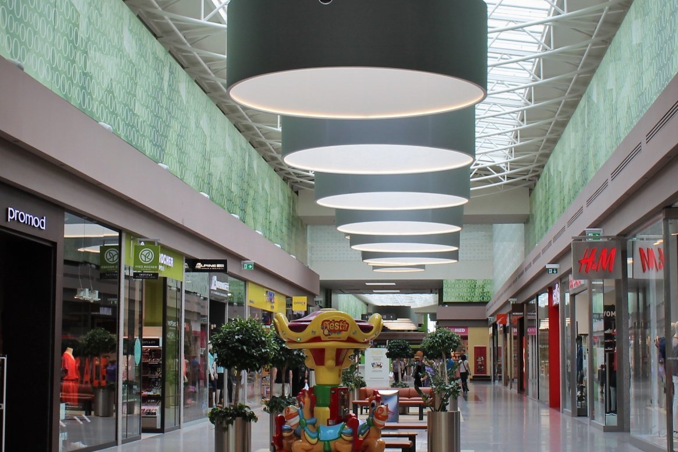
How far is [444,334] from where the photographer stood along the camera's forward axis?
25.4 meters

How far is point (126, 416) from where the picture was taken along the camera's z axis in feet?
65.4

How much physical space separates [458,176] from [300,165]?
16.0 feet

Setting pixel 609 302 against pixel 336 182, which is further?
pixel 609 302

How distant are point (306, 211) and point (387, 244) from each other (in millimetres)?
15376

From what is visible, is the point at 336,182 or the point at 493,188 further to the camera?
the point at 493,188

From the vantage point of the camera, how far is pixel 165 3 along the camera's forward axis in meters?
22.3

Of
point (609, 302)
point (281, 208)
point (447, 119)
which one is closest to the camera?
point (447, 119)

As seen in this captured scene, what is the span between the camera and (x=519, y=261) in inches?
1827

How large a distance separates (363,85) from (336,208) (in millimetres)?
9357

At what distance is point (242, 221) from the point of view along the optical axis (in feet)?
107

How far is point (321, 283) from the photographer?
5811 cm

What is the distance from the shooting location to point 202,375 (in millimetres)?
26043

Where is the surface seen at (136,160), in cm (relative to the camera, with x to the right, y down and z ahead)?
(-374, -121, 1952)

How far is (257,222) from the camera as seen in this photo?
117 ft

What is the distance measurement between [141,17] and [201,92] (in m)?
5.20

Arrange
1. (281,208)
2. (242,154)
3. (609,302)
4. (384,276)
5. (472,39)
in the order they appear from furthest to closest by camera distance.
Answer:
(384,276)
(281,208)
(242,154)
(609,302)
(472,39)

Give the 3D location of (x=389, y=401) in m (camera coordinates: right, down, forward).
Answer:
(1.05, 3.67, 22.22)

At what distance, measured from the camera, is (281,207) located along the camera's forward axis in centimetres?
4180

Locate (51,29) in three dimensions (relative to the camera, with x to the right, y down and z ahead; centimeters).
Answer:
(-439, -300, 1614)

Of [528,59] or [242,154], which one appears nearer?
[528,59]

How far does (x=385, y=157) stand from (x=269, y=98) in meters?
4.62

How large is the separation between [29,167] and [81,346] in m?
3.74
